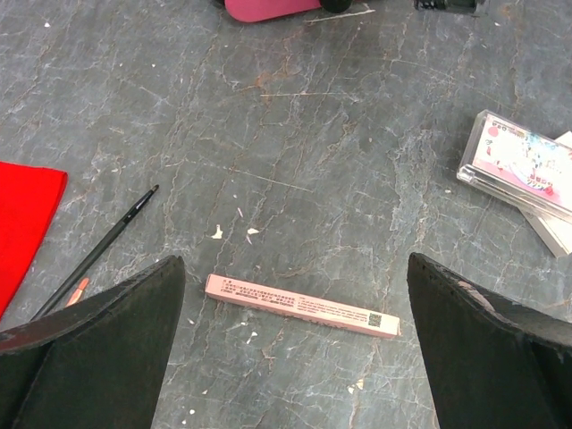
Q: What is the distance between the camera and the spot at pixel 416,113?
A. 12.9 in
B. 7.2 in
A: A
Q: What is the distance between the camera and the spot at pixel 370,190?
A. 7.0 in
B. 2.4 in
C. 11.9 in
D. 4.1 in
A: C
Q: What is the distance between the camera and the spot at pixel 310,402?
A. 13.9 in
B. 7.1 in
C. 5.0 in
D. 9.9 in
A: D
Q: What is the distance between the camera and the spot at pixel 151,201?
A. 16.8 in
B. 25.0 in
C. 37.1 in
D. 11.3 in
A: D
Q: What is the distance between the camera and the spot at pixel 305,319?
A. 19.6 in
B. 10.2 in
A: B
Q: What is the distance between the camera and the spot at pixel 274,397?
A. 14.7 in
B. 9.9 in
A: B
